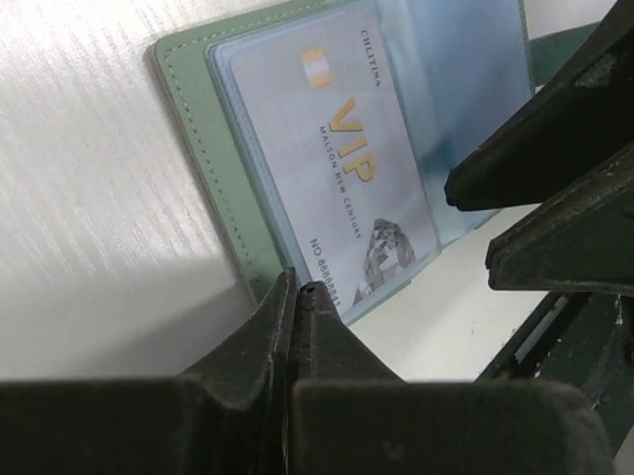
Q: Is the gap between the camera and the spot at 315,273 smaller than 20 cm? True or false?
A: True.
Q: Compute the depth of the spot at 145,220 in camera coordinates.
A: About 13.4 cm.
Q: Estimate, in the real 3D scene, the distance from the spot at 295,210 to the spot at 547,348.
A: About 19.3 cm.
